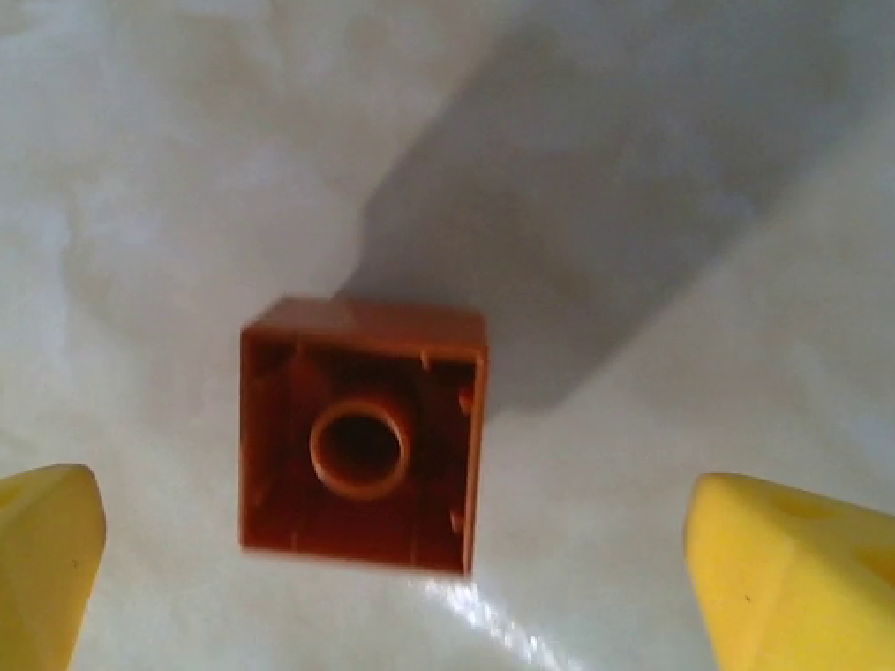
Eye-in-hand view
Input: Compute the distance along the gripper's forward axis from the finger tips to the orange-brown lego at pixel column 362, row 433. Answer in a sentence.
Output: The axial distance from the jaws to the orange-brown lego at pixel column 362, row 433 is 0.7 centimetres.
